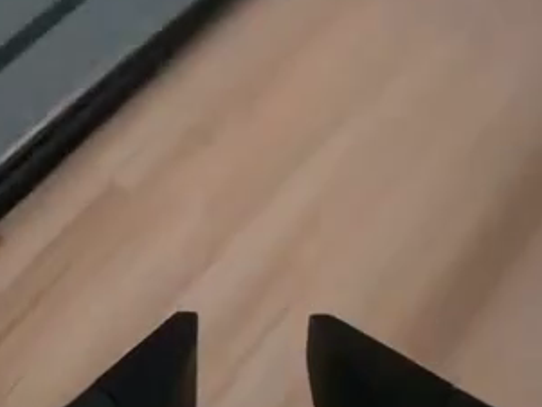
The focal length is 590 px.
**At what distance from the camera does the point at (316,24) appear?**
Approx. 45.0 cm.

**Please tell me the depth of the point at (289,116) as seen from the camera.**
Approx. 40.9 cm.

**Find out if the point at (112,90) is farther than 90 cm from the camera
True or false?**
False.

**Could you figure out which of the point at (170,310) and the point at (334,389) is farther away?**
The point at (170,310).

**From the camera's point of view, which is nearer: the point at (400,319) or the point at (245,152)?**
The point at (400,319).

